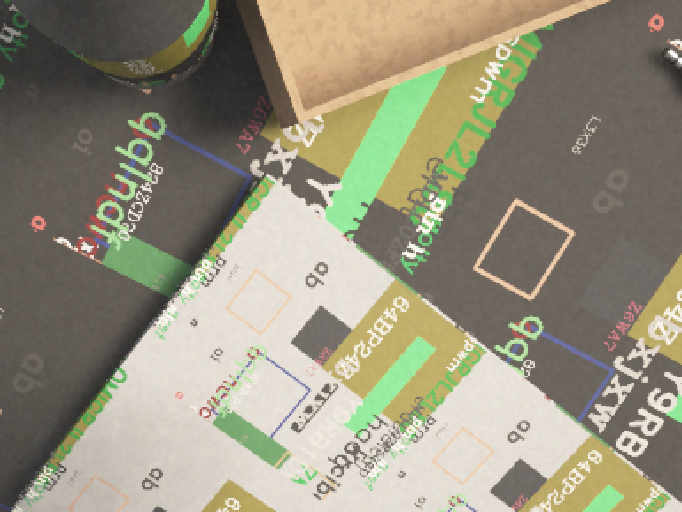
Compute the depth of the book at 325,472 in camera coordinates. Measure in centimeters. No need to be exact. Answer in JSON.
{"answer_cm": 25}
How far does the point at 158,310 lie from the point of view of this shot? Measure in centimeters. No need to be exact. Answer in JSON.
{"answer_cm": 24}
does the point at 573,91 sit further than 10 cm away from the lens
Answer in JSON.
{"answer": true}
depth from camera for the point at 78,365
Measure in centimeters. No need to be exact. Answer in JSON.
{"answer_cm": 24}
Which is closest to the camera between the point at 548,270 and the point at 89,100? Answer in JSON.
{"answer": "point at 89,100"}
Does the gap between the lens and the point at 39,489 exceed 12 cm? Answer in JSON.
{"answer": true}
